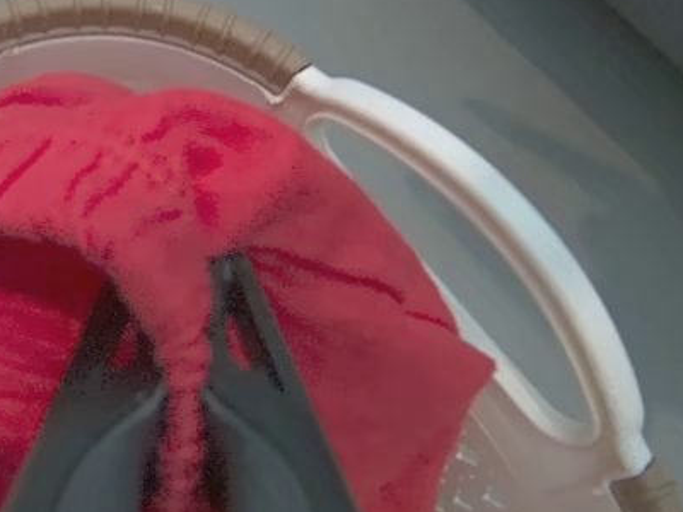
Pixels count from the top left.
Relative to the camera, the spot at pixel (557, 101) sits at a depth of 44cm.
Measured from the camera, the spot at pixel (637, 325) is 41cm away.
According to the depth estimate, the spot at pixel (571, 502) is 22cm from the camera.
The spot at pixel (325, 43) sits 41cm from the camera.
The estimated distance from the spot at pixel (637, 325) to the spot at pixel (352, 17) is 19cm.
